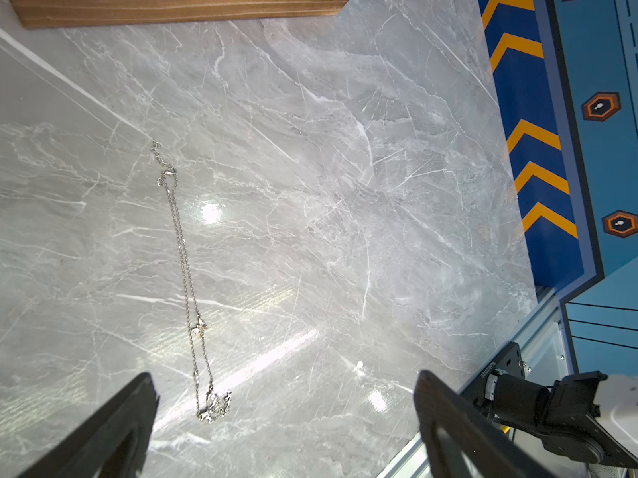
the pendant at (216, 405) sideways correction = 0.06 metres left
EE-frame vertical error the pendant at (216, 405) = 0.13 metres down
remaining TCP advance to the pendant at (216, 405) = 0.08 metres
